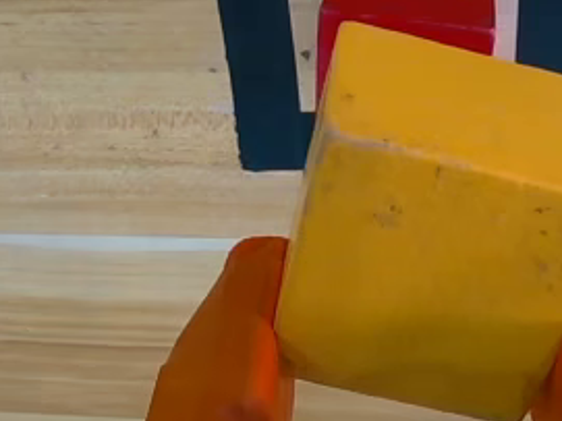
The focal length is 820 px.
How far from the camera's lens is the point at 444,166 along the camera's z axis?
10.1 cm

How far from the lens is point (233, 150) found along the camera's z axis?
0.834ft

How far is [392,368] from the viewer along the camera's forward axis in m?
0.121

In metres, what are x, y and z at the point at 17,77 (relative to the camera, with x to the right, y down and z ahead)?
(-0.079, -0.040, 0.255)

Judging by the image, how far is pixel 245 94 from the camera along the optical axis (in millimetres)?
242

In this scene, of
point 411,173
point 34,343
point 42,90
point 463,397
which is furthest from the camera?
point 34,343

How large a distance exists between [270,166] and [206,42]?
0.043 m

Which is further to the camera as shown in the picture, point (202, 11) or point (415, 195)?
point (202, 11)

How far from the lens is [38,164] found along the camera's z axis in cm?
27.2

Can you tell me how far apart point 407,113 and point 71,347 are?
0.789 feet

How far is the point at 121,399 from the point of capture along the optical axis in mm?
332

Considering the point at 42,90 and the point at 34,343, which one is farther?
the point at 34,343

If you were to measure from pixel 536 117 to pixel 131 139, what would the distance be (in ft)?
0.545

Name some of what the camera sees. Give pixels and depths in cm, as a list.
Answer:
- red cube [409, 9]: 18.2 cm
- yellow cube [451, 220]: 10.6 cm

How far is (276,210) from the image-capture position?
0.865 feet

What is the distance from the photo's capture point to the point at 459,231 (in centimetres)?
10.6

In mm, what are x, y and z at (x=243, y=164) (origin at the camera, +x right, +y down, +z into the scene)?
(-11, -14, 256)

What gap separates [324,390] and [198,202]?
3.58 inches
